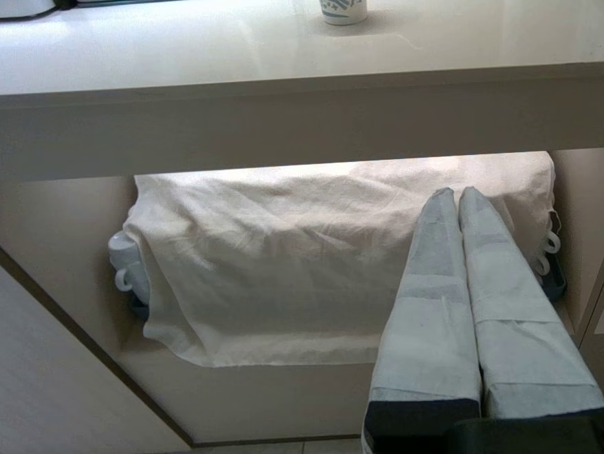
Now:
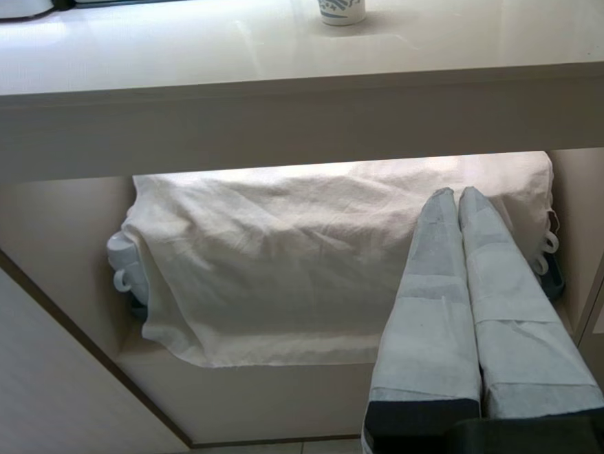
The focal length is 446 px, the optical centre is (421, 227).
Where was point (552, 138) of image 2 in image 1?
[554, 138]
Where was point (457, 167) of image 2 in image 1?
[458, 167]
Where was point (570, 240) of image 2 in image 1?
[572, 241]
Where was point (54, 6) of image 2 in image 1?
[55, 5]
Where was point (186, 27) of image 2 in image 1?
[187, 27]
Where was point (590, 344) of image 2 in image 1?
[591, 344]
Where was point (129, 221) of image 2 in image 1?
[130, 220]
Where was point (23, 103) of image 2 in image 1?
[24, 103]
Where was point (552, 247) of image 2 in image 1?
[553, 247]
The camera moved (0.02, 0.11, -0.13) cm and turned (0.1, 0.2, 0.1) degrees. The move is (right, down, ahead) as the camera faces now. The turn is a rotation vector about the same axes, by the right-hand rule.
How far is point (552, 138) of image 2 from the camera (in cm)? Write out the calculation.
Same point in image 1: (554, 138)
Lens distortion: small
Without the rotation = (554, 138) rotated by (-0.1, -0.2, -0.1) degrees = (552, 139)
Shift in y = 139 - 138 = 1 px, too small to triangulate
Depth: about 49.5 cm
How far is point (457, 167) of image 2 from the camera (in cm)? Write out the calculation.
Same point in image 1: (458, 167)
Lens distortion: small
Without the rotation = (458, 167) rotated by (-0.1, -0.2, -0.1) degrees = (456, 168)
Shift in x = 456 - 457 = -1 px, too small to triangulate
Depth: about 77.2 cm
